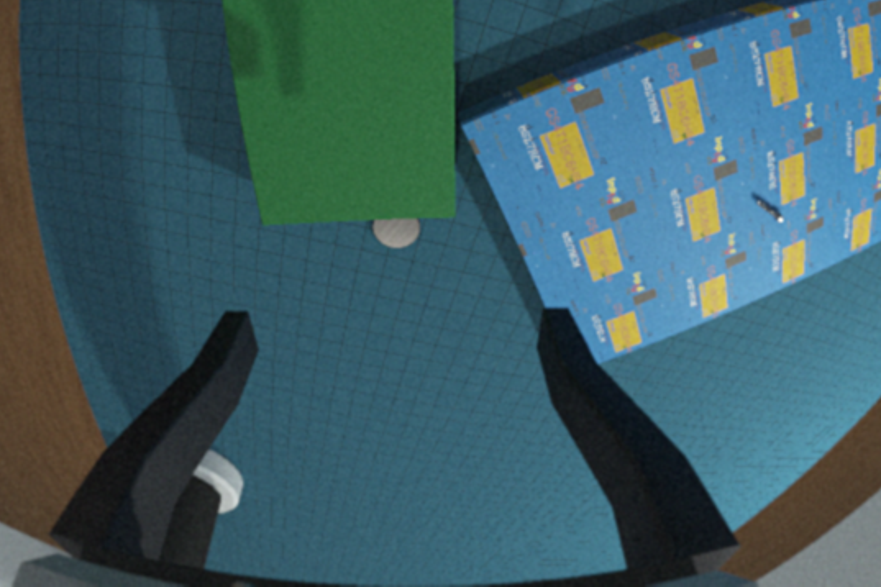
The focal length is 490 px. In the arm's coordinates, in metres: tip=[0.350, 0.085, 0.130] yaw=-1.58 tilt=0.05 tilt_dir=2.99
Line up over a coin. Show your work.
Coin: pixel (396, 232)
Where the gripper would land: (403, 215)
Gap right in the picture ≈ -0.006 m
Gap up in the picture ≈ -0.024 m
Picture right, in the arm's axes = (cos(yaw), sin(yaw)) = (cos(-1.58), sin(-1.58)) = (-0.009, -1.000)
Picture up, in the arm's axes = (-sin(yaw), cos(yaw)) = (1.000, -0.009)
Move = gap right · picture right + gap up · picture up = -0.006 · (-0.009, -1.000) + (-0.024) · (1.000, -0.009) = (-0.024, 0.006) m
Goal = tip + move = (0.350, 0.085) + (-0.024, 0.006) = (0.326, 0.091) m
Distance to move = √((-0.024)² + 0.006²) = 0.025 m
Lined up to begin with (within 0.02 m)? 0.025 ≥ 0.02, so no
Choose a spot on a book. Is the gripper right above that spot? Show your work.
Book: pixel (691, 161)
Where the gripper would land: (403, 215)
Gap right in the picture ≈ 0.124 m
Gap up in the picture ≈ 0.022 m
Picture right, in the arm's axes = (cos(yaw), sin(yaw)) = (cos(-1.58), sin(-1.58)) = (-0.009, -1.000)
Picture up, in the arm's axes = (-sin(yaw), cos(yaw)) = (1.000, -0.009)
Move = gap right · picture right + gap up · picture up = 0.124 · (-0.009, -1.000) + 0.022 · (1.000, -0.009) = (0.021, -0.124) m
Goal = tip + move = (0.350, 0.085) + (0.021, -0.124) = (0.371, -0.039) m
Distance to move = √(0.021² + (-0.124)²) = 0.126 m
Lined up (within 0.02 m)? 0.126 ≥ 0.02, so no
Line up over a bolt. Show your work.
Bolt: pixel (770, 210)
Where the gripper would land: (403, 215)
Gap right in the picture ≈ 0.175 m
Gap up in the picture ≈ 0.004 m
Picture right, in the arm's axes = (cos(yaw), sin(yaw)) = (cos(-1.58), sin(-1.58)) = (-0.009, -1.000)
Picture up, in the arm's axes = (-sin(yaw), cos(yaw)) = (1.000, -0.009)
Move = gap right · picture right + gap up · picture up = 0.175 · (-0.009, -1.000) + 0.004 · (1.000, -0.009) = (0.002, -0.175) m
Goal = tip + move = (0.350, 0.085) + (0.002, -0.175) = (0.352, -0.090) m
Distance to move = √(0.002² + (-0.175)²) = 0.175 m
Lined up to begin with (within 0.02 m)? 0.175 ≥ 0.02, so no
